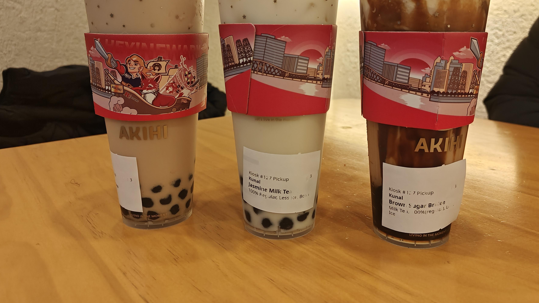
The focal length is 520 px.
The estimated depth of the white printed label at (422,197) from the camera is 333 millimetres.
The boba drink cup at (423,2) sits 314 millimetres from the camera.
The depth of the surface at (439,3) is 313 millimetres.
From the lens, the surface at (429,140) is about 326 millimetres away.
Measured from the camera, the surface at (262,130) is 344 millimetres away.
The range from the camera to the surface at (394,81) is 319 millimetres.
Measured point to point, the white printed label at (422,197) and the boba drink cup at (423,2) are 121 millimetres apart.
